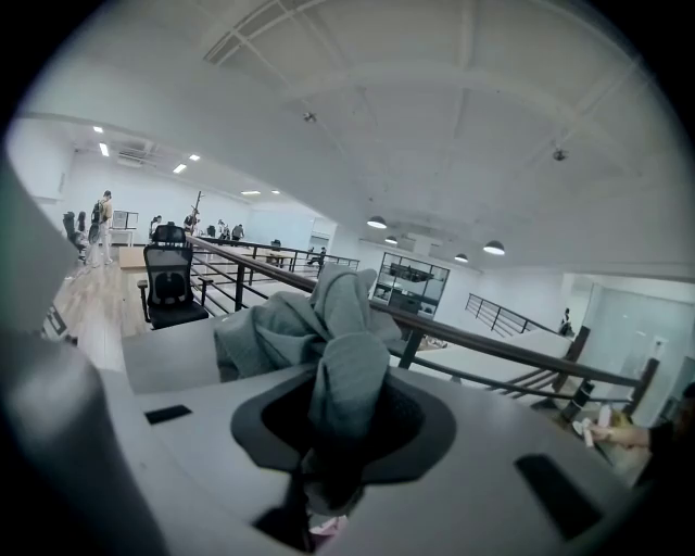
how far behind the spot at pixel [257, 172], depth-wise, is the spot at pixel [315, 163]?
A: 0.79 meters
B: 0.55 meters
B
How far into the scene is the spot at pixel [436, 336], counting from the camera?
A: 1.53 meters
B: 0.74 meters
B
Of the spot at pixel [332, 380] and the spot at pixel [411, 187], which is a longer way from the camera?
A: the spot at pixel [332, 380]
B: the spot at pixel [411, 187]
B
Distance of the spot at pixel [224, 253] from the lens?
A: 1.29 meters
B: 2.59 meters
A
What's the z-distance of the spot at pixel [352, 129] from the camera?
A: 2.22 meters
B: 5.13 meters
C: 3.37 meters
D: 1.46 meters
A
